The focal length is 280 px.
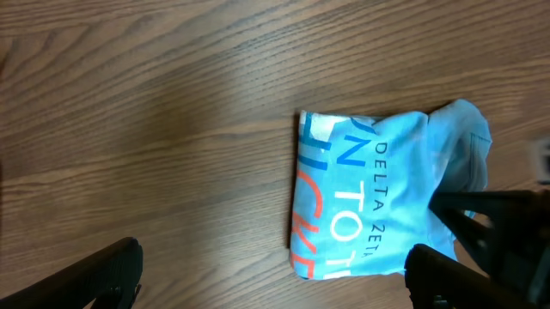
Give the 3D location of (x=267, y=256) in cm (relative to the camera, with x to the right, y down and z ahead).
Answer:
(-1.0, 12.6, 34.6)

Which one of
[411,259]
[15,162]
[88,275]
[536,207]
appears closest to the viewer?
[88,275]

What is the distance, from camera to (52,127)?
0.269 meters

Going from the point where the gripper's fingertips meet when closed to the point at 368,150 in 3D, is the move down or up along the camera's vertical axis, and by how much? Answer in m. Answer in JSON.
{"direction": "up", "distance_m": 0.038}

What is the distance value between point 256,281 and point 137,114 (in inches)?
9.57

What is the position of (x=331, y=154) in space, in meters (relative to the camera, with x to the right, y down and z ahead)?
(0.056, -0.001, 0.283)

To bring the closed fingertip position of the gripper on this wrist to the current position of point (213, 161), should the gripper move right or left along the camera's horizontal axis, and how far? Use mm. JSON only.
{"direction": "left", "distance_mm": 67}

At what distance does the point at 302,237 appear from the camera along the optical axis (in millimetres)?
305

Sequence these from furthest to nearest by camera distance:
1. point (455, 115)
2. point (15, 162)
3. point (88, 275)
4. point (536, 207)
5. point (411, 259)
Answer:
point (455, 115)
point (15, 162)
point (536, 207)
point (411, 259)
point (88, 275)

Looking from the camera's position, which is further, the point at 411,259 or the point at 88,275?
the point at 411,259

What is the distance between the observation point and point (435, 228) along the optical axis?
1.031ft

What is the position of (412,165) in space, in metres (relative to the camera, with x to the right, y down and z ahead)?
(0.147, 0.011, 0.301)

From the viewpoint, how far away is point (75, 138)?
0.275m

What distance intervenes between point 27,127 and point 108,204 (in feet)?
0.342

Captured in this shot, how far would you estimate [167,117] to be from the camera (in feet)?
0.933

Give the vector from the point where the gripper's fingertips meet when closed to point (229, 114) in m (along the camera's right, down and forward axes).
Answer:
(-0.048, -0.076, 0.199)

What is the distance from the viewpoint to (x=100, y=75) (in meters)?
0.265

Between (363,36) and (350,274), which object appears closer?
(363,36)

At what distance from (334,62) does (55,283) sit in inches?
11.51

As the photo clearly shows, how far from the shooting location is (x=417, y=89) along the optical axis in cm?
32.3

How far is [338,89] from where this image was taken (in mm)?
307

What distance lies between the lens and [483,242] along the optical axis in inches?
9.86

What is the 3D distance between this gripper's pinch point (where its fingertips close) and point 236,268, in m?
0.273

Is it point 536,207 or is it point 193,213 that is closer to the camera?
point 536,207

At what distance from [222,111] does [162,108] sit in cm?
5.9

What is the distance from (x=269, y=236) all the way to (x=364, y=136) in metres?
0.163

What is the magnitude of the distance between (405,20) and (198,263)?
0.363m
